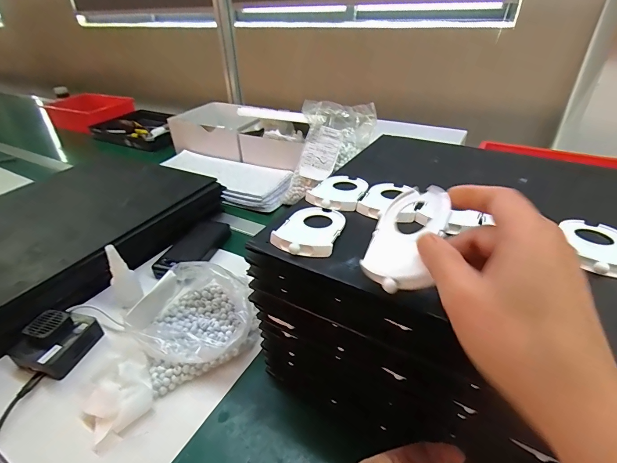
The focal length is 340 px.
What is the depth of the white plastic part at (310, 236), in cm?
32.5
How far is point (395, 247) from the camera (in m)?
0.244
